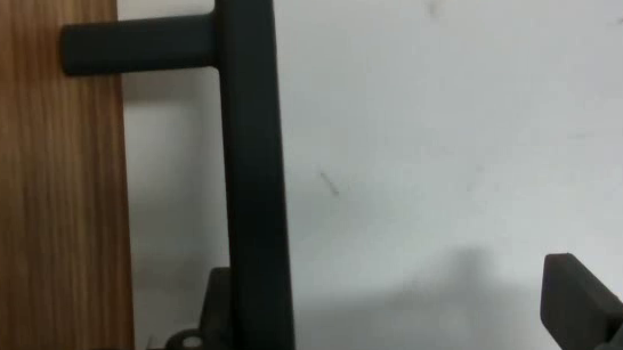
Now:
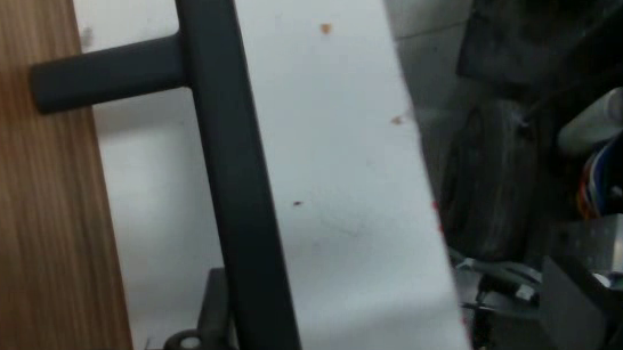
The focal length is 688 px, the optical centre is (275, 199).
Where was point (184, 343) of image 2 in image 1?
on the gripper
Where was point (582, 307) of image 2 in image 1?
on the gripper
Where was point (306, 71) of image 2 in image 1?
out of view
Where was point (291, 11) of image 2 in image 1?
out of view
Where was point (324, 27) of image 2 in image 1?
out of view
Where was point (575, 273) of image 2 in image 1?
on the gripper
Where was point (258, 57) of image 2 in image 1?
out of view
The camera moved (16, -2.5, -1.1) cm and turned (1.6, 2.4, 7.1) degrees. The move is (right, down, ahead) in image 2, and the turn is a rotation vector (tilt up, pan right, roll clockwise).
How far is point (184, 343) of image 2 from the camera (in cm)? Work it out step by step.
Match in image 1: it moves with the camera, so can't triangulate
Depth ~ 13.4 cm
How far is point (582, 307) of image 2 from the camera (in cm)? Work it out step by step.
Match in image 1: it moves with the camera, so can't triangulate
Depth ~ 15.6 cm
